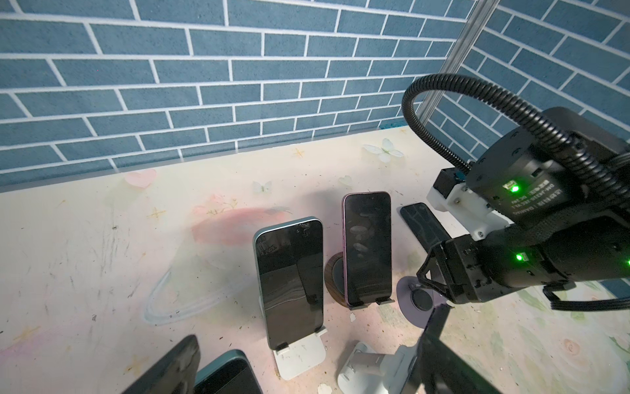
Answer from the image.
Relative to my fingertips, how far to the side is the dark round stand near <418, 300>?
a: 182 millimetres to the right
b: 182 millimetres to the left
a
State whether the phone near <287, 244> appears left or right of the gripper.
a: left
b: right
a
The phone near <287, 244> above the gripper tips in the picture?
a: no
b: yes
b
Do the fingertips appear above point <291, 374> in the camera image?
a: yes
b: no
a
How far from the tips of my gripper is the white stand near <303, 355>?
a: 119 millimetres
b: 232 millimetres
b
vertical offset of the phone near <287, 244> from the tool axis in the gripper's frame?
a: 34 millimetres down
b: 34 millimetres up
a
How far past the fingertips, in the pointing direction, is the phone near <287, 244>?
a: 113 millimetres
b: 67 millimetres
a
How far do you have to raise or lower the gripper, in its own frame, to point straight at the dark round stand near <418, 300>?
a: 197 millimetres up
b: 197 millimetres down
b
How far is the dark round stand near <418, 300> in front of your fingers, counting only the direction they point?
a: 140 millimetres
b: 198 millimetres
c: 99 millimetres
b
